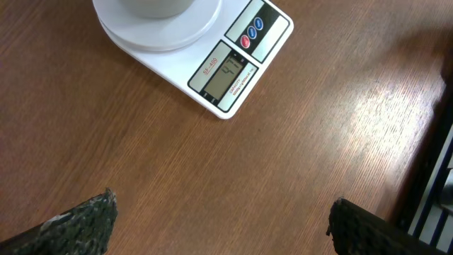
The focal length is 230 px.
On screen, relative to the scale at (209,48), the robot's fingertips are lower.
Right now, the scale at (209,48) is 210mm from the gripper tips.
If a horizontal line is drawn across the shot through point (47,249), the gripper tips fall above it.
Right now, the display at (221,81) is 187mm from the gripper tips.
